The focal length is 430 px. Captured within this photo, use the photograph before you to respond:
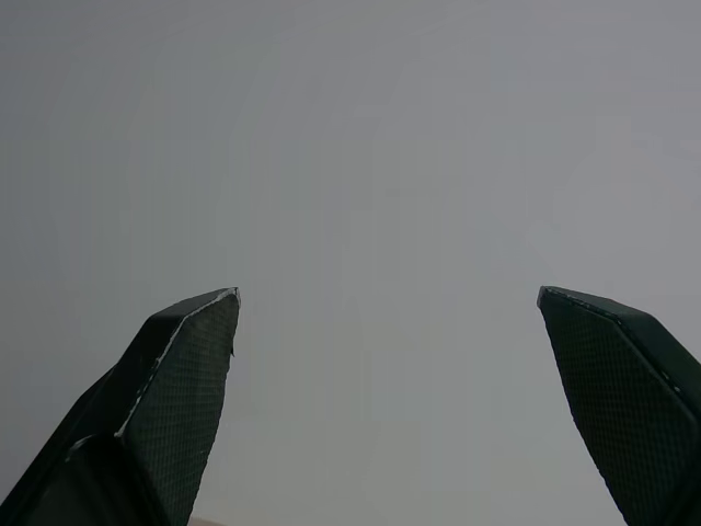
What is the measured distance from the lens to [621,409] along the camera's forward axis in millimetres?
72

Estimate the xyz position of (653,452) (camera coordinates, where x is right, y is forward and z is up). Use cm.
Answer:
(4.6, 6.5, -2.9)

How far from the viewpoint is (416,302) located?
1.522 ft

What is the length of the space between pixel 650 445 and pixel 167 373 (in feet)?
0.25

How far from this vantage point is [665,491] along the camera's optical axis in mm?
63

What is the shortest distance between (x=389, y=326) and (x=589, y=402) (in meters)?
0.39

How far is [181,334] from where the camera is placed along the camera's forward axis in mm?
72

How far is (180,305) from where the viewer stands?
8.4 cm

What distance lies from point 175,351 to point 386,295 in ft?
1.33

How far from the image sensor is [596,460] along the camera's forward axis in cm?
8.0

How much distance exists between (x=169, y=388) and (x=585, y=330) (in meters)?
0.08

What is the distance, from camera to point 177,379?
0.07 meters

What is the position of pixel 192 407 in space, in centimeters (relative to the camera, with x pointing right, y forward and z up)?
(-2.8, 7.5, -2.5)

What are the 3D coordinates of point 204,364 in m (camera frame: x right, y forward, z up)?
(-0.028, 0.081, -0.019)

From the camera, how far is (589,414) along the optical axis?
8.3cm

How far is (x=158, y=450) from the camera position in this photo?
0.208 feet

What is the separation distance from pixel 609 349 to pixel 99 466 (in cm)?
8.2

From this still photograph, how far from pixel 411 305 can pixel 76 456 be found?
0.42 m
